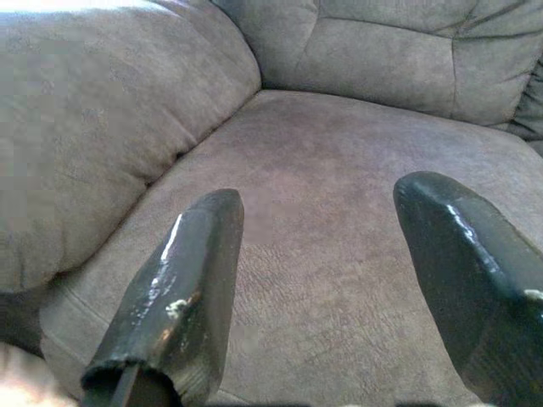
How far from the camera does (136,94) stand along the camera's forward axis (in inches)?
13.44

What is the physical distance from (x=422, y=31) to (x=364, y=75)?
0.109m

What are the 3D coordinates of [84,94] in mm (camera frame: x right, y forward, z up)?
(-164, 297, 90)

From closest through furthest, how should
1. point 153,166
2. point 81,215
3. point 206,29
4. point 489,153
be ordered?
point 81,215 < point 153,166 < point 489,153 < point 206,29

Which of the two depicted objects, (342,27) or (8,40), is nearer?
(8,40)

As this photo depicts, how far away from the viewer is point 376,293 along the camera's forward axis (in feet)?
0.877

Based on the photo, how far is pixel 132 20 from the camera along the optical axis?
1.360 feet

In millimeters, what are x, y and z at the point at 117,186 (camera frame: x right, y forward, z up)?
(-135, 297, 10)

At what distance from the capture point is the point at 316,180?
1.173ft

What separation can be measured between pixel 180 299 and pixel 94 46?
0.367 meters

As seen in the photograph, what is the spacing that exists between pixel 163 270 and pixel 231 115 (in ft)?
1.512

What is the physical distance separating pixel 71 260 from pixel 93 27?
9.90 inches

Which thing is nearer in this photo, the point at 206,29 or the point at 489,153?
the point at 489,153

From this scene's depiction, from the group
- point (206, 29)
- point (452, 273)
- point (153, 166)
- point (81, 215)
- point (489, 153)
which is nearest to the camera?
point (452, 273)

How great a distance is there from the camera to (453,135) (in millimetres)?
486

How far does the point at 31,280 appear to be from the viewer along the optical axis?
24.8 centimetres

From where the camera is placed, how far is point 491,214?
0.069 m

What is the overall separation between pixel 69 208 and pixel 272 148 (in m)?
0.223

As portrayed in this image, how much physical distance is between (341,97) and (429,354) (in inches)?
17.45

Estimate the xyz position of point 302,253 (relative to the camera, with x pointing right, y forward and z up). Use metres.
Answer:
(0.026, 0.289, -0.048)

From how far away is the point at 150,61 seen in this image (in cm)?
38.2

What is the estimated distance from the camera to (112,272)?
0.282 meters

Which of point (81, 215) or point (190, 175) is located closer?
point (81, 215)
